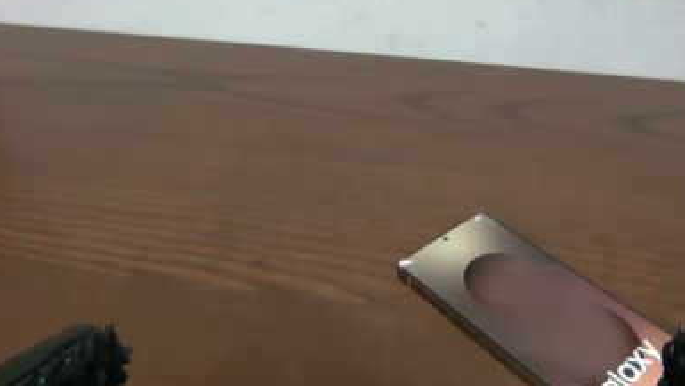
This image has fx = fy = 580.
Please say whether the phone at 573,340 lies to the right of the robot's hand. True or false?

True.

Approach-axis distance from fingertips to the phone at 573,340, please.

About 15.3 cm.

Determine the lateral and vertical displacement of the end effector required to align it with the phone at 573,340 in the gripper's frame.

Right: 9.2 cm, then down: 14.3 cm.

